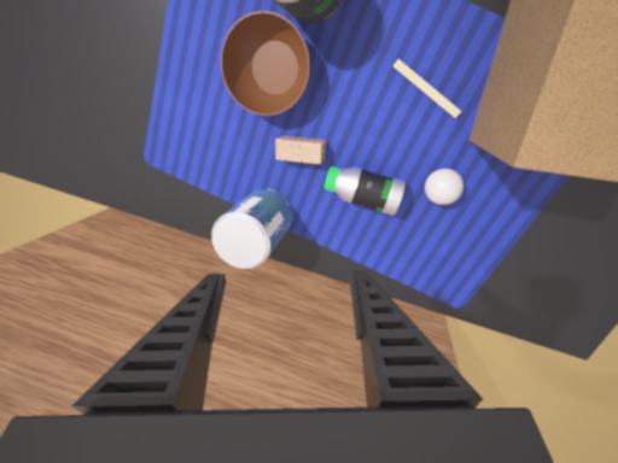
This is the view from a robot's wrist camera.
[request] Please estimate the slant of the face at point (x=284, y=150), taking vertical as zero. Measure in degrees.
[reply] 90 deg.
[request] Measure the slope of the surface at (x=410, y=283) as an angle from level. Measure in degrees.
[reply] 1 deg.
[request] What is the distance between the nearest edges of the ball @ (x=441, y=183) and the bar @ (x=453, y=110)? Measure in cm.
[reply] 6cm.
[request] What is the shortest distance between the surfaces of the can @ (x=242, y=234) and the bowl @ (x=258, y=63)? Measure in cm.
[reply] 10cm.
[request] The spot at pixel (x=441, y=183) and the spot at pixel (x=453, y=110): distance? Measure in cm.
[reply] 9cm.
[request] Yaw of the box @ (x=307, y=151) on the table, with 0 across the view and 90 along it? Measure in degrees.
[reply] 4 deg.
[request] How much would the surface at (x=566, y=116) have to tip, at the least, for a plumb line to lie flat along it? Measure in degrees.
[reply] 90 deg.
